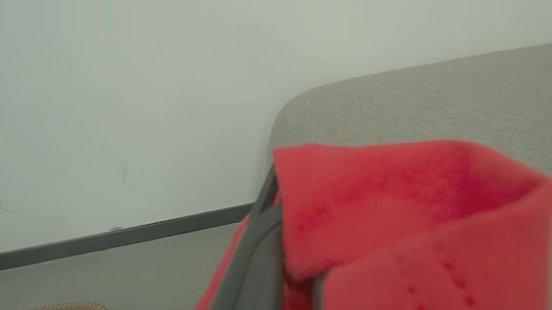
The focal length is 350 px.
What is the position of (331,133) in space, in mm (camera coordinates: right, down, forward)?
(65, -26, 409)

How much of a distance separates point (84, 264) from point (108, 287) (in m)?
0.097

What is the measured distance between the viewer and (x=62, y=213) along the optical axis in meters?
0.699

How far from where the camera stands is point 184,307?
24.83 inches

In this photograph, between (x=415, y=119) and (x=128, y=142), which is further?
(x=128, y=142)

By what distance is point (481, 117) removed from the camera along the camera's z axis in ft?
1.156

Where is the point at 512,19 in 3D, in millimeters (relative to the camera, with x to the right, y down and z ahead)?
(419, -240, 597)

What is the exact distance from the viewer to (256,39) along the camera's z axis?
1.830ft

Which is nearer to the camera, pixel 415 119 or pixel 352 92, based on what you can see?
pixel 415 119

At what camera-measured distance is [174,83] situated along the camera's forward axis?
582 millimetres

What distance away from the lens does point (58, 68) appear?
54.0 centimetres

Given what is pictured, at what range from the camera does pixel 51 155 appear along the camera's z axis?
24.51 inches

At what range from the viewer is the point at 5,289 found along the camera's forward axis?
0.704 metres

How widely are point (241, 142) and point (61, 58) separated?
322 mm

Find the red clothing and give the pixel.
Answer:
(429, 248)

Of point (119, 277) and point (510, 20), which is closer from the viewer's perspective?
point (510, 20)

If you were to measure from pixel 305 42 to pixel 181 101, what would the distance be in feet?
0.762

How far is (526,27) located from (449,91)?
35.1 centimetres
